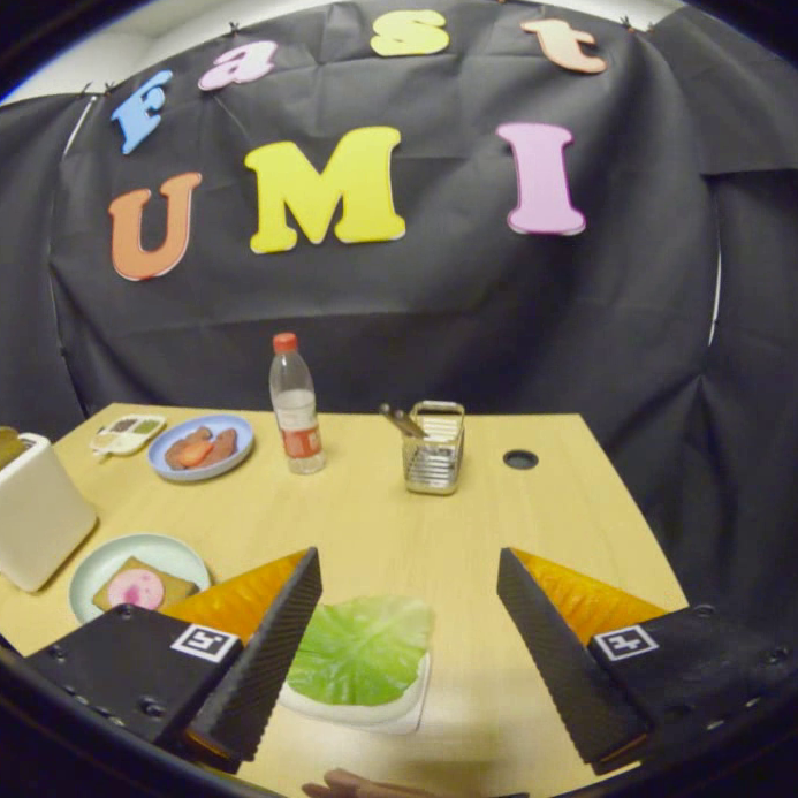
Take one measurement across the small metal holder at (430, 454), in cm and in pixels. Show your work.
Physical size ≈ 7.4 cm
Edges: (404, 445), (462, 449)
Size in the image = √((462 - 404)² + (449 - 445)²) = 58 px
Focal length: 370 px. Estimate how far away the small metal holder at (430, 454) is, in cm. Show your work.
Distance from the camera = focal length × physical size / size in the image = 370 × 7.4 / 58 = 47.2 cm
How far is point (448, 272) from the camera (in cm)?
71.5
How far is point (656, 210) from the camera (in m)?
0.587
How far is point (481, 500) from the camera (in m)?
0.450
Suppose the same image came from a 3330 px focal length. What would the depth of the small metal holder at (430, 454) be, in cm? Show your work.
Distance from the camera = focal length × physical size / size in the image = 3330 × 7.4 / 58 = 424.9 cm
